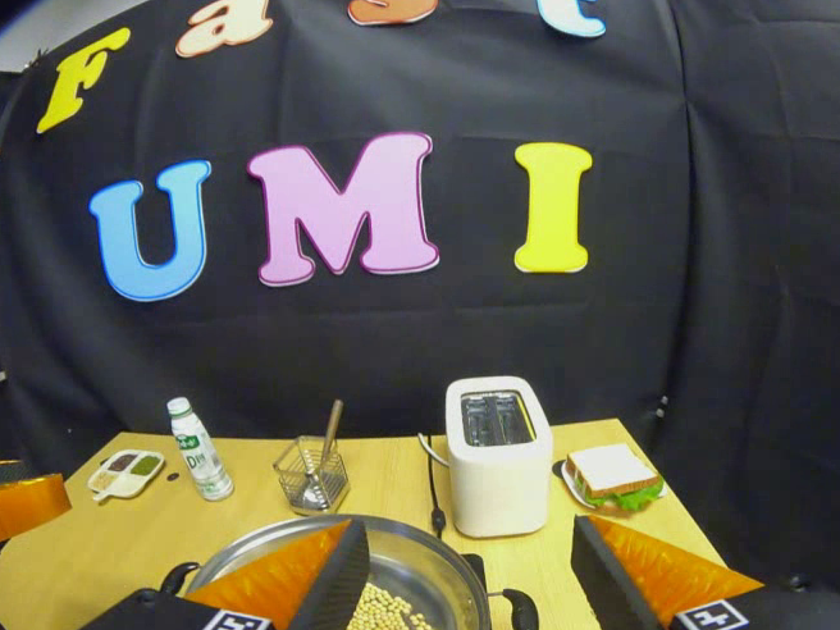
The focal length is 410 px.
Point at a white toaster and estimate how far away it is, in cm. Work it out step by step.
Position in the image: (498, 434)
Opposite edges: (449, 459), (552, 453)
Span in pixels = √((552 - 449)² + (459 - 453)²) = 103 px
Physical span ≈ 12.0 cm
Distance = focal length × physical span / span in pixels = 410 × 12.0 / 103 = 47.8 cm
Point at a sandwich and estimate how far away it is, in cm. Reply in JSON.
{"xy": [612, 479], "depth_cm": 51.9}
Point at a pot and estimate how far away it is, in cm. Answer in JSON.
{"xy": [419, 569], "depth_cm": 34.3}
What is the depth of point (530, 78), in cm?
71.2
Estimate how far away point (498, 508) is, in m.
0.476
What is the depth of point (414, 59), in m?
0.676
